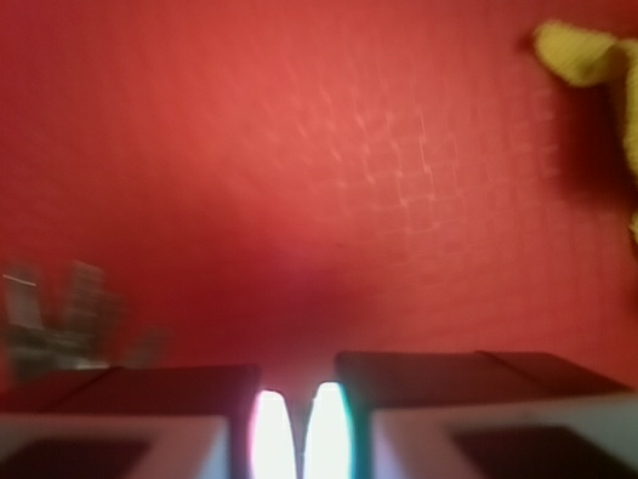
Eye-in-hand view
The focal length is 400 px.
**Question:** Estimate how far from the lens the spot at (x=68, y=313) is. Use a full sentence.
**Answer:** Measured from the camera, the spot at (x=68, y=313) is 12 centimeters away.

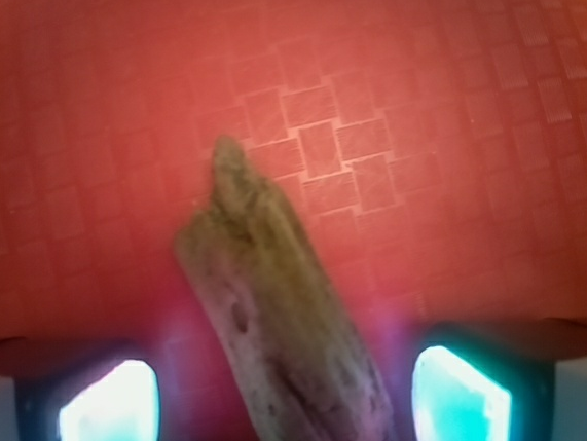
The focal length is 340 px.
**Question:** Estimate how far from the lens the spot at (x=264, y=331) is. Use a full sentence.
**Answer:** Measured from the camera, the spot at (x=264, y=331) is 7 centimeters away.

